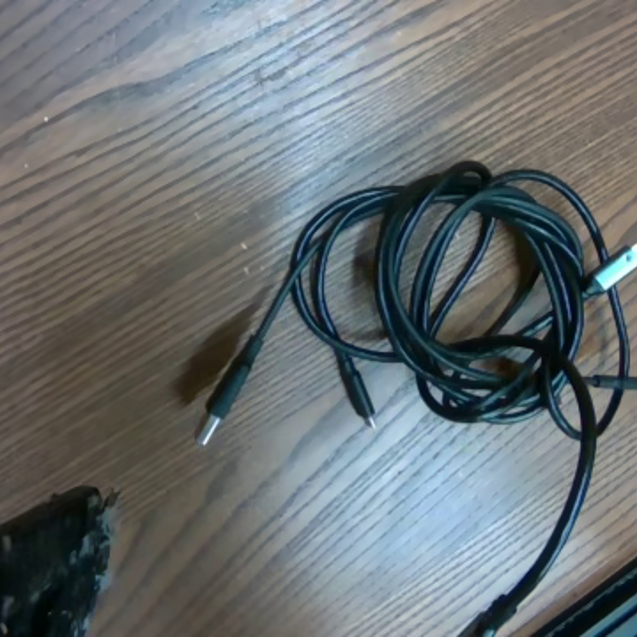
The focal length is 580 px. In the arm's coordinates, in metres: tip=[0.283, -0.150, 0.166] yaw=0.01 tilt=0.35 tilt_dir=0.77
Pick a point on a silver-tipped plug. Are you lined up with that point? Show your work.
Silver-tipped plug: pixel (623, 266)
Where the gripper would land: (293, 311)
Gap right in the picture ≈ 0.141 m
Gap up in the picture ≈ 0.024 m
Picture right, in the arm's axes = (cos(yaw), sin(yaw)) = (cos(0.01), sin(0.01)) = (1.000, 0.010)
Picture up, in the arm's axes = (-sin(yaw), cos(yaw)) = (-0.010, 1.000)
Move = gap right × picture right + gap up × picture up = 0.141 × (1.000, 0.010) + 0.024 × (-0.010, 1.000) = (0.141, 0.025) m
Target = tip + move = (0.283, -0.150) + (0.141, 0.025) = (0.424, -0.125) m
Distance to move = √(0.141² + 0.025²) = 0.143 m
Lined up (within 0.02 m)? 0.143 ≥ 0.02, so no
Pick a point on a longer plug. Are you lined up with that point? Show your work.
Longer plug: pixel (220, 406)
Where the gripper would land: (293, 311)
Gap right in the picture ≈ -0.033 m
Gap up in the picture ≈ -0.035 m
Picture right, in the arm's axes = (cos(yaw), sin(yaw)) = (cos(0.01), sin(0.01)) = (1.000, 0.010)
Picture up, in the arm's axes = (-sin(yaw), cos(yaw)) = (-0.010, 1.000)
Move = gap right × picture right + gap up × picture up = -0.033 × (1.000, 0.010) + (-0.035) × (-0.010, 1.000) = (-0.033, -0.035) m
Target = tip + move = (0.283, -0.150) + (-0.033, -0.035) = (0.250, -0.185) m
Distance to move = √((-0.033)² + (-0.035)²) = 0.048 m
Lined up (within 0.02 m)? 0.048 ≥ 0.02, so no
